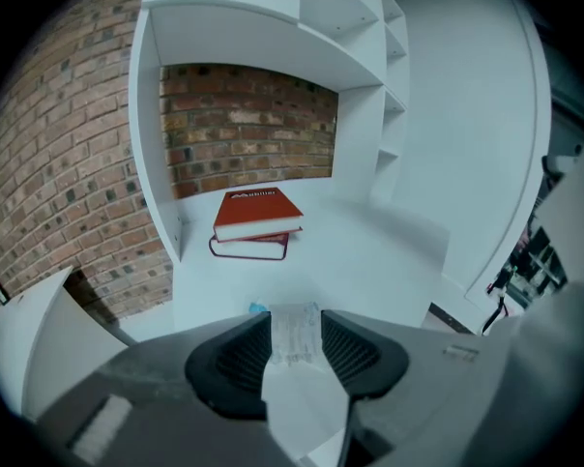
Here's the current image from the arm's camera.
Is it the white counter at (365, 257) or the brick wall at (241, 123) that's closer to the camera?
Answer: the white counter
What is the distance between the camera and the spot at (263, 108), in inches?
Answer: 18.4 inches
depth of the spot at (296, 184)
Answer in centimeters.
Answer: 63.4 centimeters
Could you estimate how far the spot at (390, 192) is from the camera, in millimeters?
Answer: 723 millimeters
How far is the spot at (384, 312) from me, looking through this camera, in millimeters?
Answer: 198 millimeters
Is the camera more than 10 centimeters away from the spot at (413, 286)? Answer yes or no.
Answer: yes
